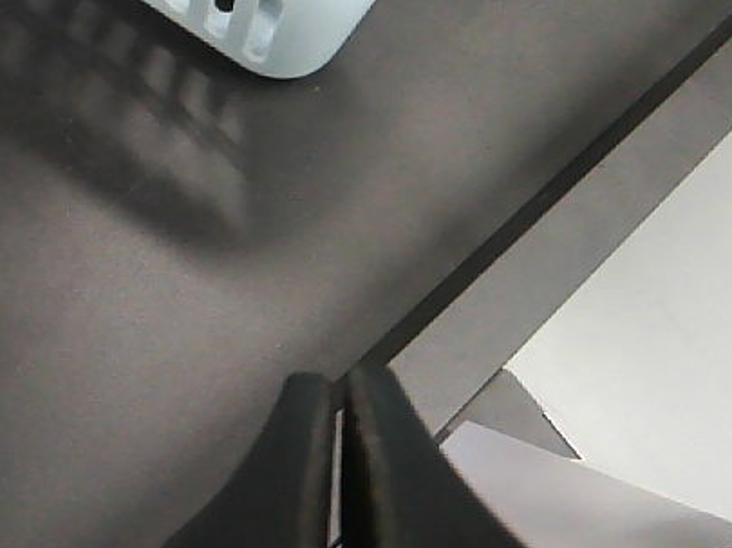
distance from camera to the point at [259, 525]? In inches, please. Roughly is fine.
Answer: 3 inches
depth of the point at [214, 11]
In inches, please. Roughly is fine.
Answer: 13 inches
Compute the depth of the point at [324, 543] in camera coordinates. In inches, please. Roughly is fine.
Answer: 4 inches
